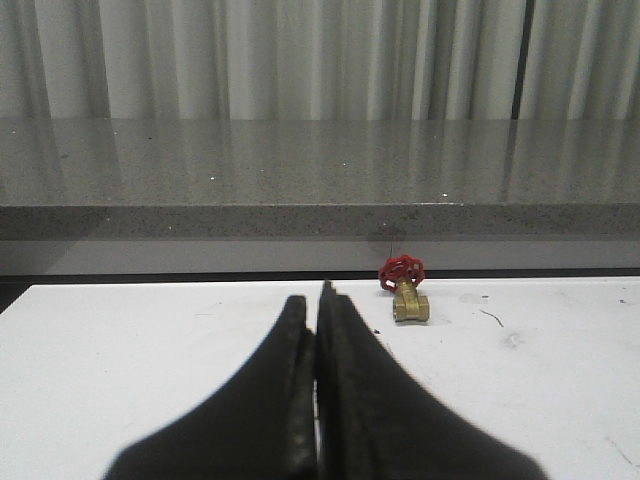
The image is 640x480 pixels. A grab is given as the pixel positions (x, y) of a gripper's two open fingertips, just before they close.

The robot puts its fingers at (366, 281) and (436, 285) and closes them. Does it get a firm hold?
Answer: Yes

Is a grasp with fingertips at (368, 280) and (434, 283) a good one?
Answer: Yes

